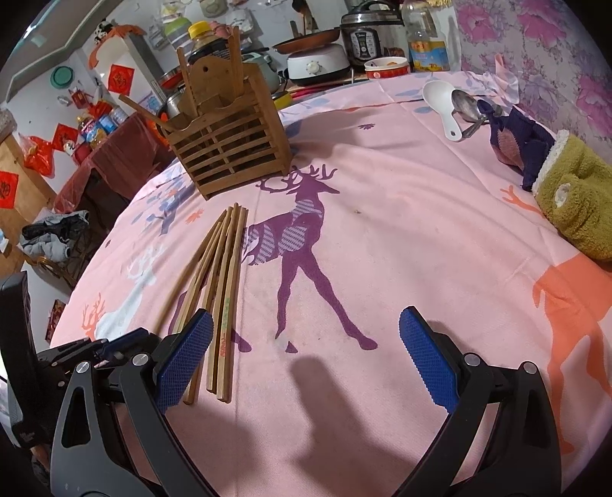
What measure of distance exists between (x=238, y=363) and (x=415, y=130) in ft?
1.07

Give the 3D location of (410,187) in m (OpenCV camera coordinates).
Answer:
(0.092, -0.050, 0.190)

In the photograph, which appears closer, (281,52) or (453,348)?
(453,348)

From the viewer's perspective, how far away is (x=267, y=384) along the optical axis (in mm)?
125

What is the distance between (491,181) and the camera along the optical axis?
166mm

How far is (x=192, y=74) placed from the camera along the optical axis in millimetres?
245

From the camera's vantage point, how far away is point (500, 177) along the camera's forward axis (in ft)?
0.54

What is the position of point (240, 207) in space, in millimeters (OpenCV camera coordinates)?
(-80, -45, 277)

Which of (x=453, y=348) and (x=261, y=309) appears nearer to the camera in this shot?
(x=453, y=348)

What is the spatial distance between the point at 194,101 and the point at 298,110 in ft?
0.93

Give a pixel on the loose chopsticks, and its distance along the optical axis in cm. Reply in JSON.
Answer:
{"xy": [223, 275], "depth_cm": 20.1}

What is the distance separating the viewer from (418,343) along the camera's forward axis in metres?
0.09

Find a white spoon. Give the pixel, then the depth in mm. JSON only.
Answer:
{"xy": [440, 99], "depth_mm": 295}

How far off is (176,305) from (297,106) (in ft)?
1.57

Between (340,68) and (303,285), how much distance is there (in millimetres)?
792

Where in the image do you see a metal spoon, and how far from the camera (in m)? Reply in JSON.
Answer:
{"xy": [464, 105], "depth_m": 0.252}

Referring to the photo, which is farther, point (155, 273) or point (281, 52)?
point (281, 52)

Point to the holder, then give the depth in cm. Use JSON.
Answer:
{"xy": [229, 153], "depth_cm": 28.1}

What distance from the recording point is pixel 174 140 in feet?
0.87

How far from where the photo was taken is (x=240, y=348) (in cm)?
14.9

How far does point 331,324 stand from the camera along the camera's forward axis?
140 millimetres
